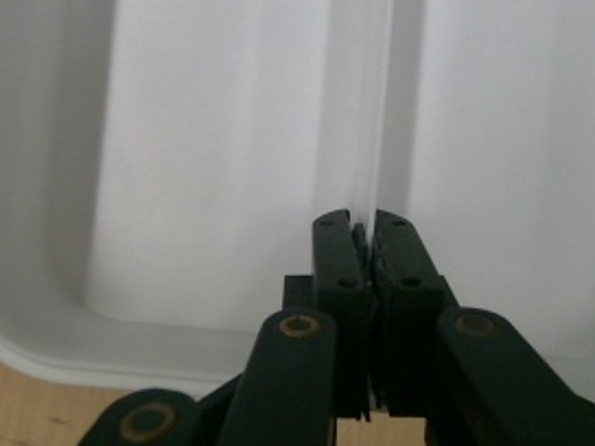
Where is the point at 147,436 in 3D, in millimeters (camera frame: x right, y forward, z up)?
(-17, 55, -25)

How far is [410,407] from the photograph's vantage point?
0.082m

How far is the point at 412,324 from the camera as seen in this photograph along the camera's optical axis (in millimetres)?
79

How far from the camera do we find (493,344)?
68 mm

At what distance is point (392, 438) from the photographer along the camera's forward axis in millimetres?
266

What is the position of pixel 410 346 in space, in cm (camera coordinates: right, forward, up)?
(1.9, 8.0, -2.1)

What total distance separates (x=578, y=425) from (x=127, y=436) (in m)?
0.051

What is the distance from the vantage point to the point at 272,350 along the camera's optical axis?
0.068 metres

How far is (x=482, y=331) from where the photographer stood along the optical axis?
0.071 meters

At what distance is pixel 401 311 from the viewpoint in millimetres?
79

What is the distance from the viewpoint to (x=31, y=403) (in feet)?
0.995

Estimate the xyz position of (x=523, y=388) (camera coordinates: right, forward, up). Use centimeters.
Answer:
(2.8, 5.9, -2.1)

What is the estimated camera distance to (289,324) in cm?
7.5
